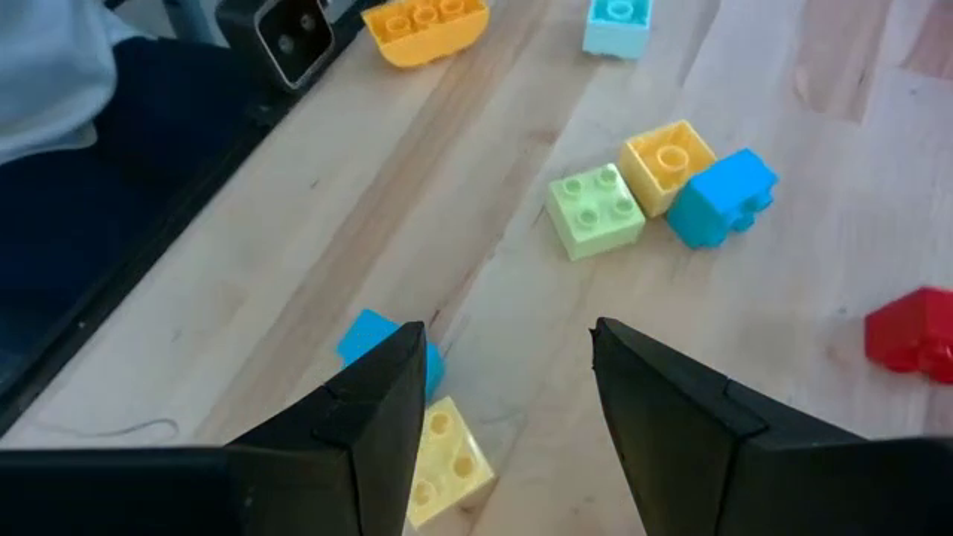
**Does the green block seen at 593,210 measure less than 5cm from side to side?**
yes

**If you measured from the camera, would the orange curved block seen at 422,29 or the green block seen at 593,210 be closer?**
the green block

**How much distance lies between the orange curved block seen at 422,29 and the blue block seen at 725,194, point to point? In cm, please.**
17.6cm

